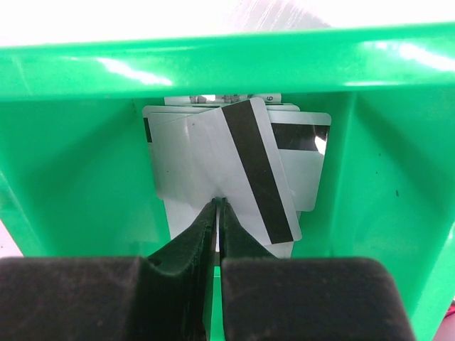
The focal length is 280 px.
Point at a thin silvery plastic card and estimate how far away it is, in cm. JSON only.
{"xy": [218, 152], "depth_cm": 13.6}
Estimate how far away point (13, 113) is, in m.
0.07
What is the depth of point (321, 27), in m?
0.11
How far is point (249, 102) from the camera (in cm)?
12.2
